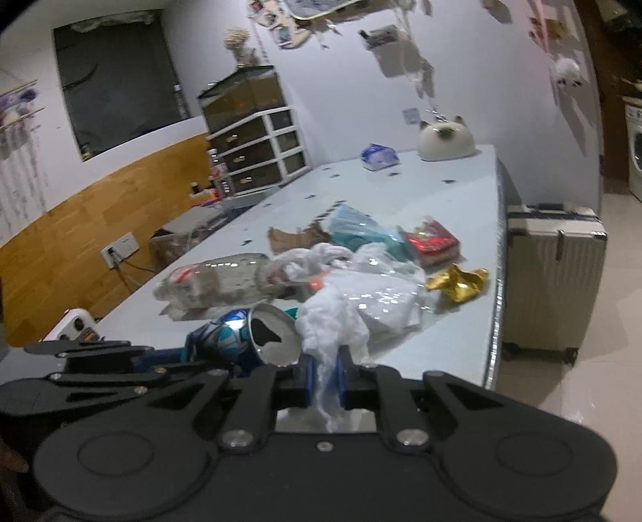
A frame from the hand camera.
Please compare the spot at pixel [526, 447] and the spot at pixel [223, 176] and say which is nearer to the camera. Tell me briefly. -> The spot at pixel [526, 447] is closer to the camera.
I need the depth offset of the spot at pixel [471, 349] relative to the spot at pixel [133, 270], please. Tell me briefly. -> Something like -0.872 metres.
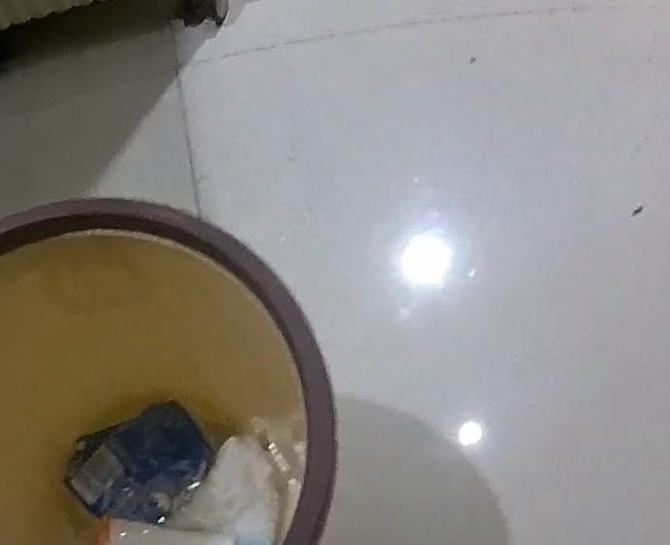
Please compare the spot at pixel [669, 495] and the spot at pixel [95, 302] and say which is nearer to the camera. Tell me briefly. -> The spot at pixel [95, 302] is closer to the camera.
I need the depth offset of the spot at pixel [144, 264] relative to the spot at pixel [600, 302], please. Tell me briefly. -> Something like -0.236 metres.
